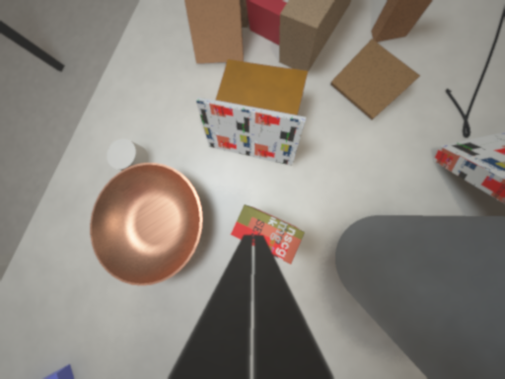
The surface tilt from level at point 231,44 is 44°.
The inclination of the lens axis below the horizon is 80°.
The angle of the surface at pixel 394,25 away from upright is 0°.
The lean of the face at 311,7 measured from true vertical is 90°.
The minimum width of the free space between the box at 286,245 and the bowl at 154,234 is 5.6 centimeters.
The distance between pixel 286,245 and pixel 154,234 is 23.0 centimeters.
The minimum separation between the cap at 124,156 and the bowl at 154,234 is 0.8 centimeters.
